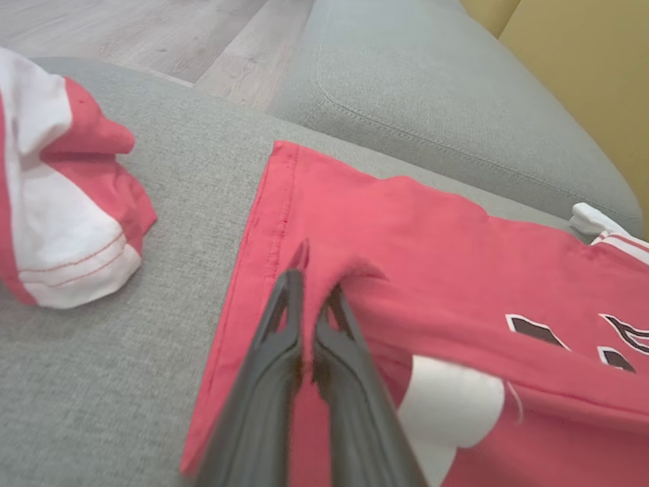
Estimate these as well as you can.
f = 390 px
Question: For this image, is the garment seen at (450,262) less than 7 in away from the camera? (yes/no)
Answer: No

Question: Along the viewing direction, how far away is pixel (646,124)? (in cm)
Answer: Roughly 69.2 cm

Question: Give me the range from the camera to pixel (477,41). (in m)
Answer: Roughly 0.917 m

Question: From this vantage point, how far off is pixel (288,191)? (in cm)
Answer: Roughly 23.4 cm

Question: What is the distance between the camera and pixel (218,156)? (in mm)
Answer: Roughly 245 mm

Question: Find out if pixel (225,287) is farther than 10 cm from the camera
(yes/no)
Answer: Yes

